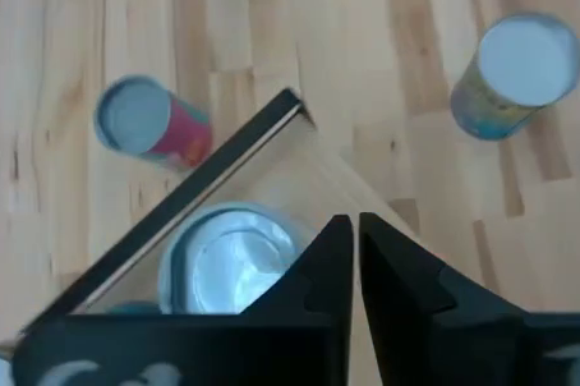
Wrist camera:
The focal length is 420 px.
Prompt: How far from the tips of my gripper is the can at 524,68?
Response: around 8.8 inches

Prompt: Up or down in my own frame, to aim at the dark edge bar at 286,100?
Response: up

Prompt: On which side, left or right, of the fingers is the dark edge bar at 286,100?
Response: left

